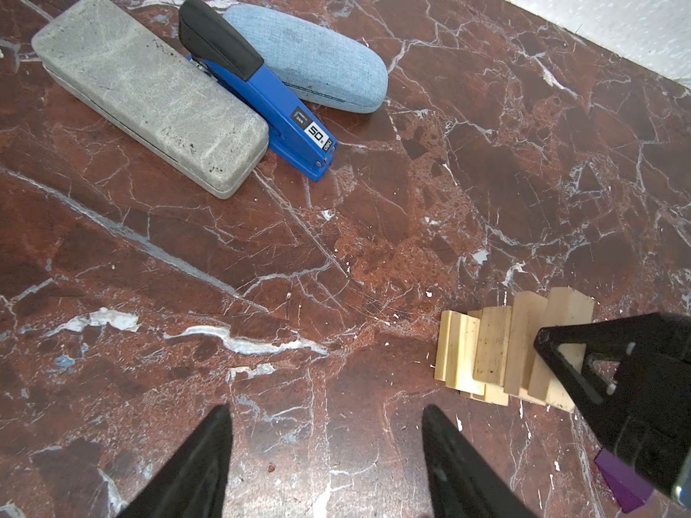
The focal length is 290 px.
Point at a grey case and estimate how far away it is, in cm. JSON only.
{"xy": [106, 58], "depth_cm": 21.3}
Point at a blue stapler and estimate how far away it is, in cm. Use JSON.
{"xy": [302, 141], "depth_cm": 24.4}
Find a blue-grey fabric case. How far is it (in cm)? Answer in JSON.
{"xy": [333, 72], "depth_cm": 26.5}
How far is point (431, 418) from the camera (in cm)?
8.8
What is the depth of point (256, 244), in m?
0.25
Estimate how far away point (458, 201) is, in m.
0.32
